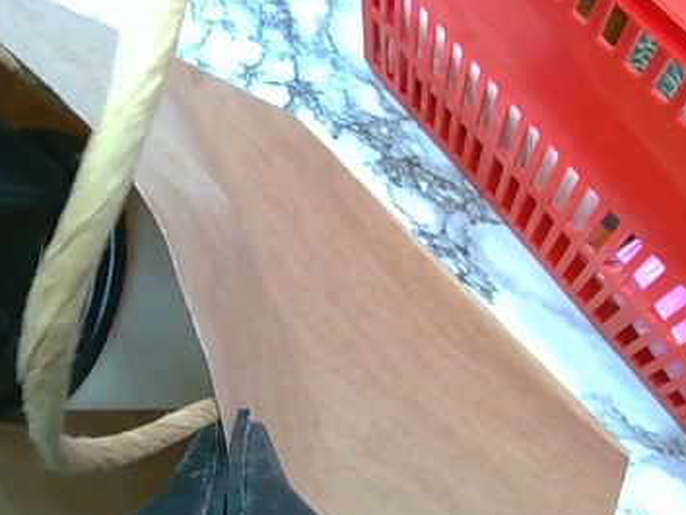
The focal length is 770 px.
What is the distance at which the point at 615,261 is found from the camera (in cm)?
41.2

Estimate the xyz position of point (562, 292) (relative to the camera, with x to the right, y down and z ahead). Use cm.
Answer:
(13.4, 2.3, 48.6)

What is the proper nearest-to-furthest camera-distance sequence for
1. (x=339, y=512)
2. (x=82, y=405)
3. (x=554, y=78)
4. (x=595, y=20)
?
(x=339, y=512) < (x=82, y=405) < (x=595, y=20) < (x=554, y=78)

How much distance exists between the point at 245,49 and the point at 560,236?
0.849 feet

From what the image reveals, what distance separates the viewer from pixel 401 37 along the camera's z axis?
1.566ft

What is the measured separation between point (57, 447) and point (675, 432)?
402 millimetres

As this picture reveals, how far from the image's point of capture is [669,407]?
43.9cm

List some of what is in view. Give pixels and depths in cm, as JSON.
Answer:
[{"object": "twine handle", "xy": [98, 203], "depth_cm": 12.3}]

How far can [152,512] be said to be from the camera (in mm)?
94

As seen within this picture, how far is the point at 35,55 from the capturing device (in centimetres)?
16.9

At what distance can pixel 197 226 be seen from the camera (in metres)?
0.16

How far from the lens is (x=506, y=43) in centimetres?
38.5

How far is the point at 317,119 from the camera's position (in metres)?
0.53

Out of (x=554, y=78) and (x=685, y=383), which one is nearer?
(x=554, y=78)

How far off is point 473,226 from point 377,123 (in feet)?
0.32

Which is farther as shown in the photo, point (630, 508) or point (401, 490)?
point (630, 508)

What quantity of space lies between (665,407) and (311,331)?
1.037ft

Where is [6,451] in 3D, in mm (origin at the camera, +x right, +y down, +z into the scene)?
(-117, 67, 250)
